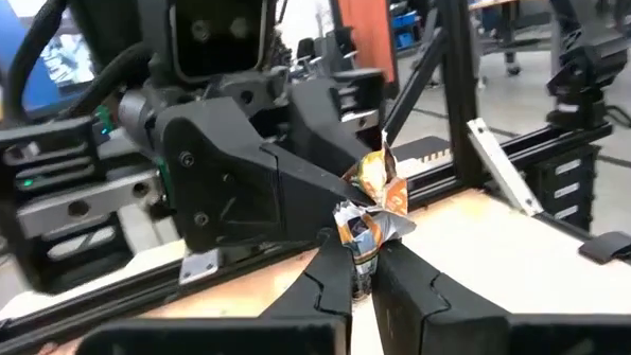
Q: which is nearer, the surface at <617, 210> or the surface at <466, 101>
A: surface at <466, 101>
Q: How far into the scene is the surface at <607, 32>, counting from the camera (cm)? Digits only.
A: 49.5
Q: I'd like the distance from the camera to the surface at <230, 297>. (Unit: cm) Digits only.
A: 42.7
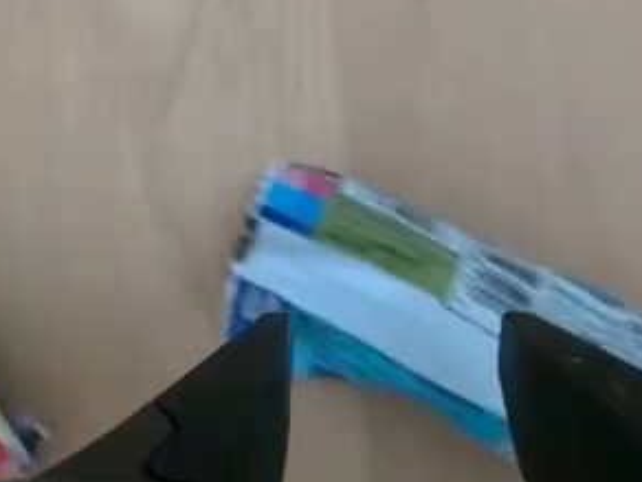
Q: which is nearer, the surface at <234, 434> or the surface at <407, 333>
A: surface at <234, 434>
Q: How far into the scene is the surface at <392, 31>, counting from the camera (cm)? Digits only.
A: 14.8
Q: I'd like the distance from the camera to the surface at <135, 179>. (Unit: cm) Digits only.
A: 14.7
